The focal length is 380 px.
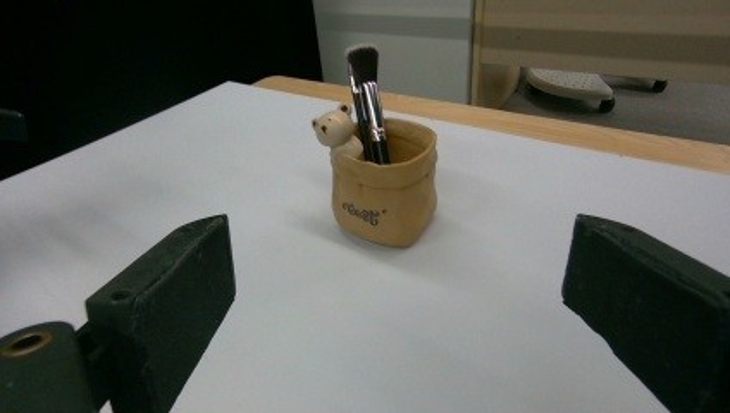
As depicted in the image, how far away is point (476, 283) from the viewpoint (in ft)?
0.84

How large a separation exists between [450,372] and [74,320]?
265 mm

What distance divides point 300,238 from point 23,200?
343mm

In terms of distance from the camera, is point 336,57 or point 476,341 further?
point 336,57

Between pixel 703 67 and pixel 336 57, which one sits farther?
pixel 336 57

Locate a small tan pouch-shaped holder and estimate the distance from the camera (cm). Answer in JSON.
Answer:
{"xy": [384, 193], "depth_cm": 25.7}

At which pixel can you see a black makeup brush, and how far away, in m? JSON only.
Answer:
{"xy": [371, 102], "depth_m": 0.284}

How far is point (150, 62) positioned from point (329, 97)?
86.2cm

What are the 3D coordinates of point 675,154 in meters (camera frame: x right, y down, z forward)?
(0.316, -0.053, 0.376)

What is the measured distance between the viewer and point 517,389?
0.20 meters

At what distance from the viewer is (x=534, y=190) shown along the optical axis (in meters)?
0.33

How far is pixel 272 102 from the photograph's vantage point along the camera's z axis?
0.56 meters

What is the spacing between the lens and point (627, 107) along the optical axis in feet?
5.49

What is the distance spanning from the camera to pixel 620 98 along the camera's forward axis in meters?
1.74

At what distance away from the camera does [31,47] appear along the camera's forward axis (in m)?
0.92

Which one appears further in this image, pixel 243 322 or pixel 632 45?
pixel 632 45

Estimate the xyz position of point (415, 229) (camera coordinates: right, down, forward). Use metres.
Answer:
(0.039, 0.018, 0.280)

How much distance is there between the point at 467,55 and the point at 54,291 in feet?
4.77

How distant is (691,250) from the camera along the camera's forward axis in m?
0.26
